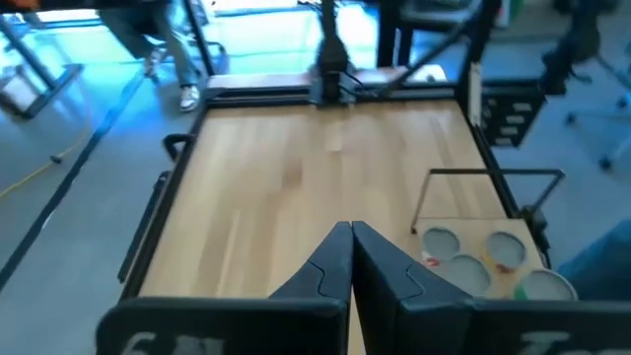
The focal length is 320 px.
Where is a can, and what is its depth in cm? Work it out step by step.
Location: (542, 286)
Endpoints: (518, 284), (570, 284)
Apparent size = 570 - 518 = 52 px
Real size: about 6.7 cm
Distance = focal length * real size / apparent size = 320 * 6.7 / 52 = 41.2 cm
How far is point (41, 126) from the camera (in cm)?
230.3
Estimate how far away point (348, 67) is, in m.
0.87
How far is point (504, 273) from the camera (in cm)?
51.4
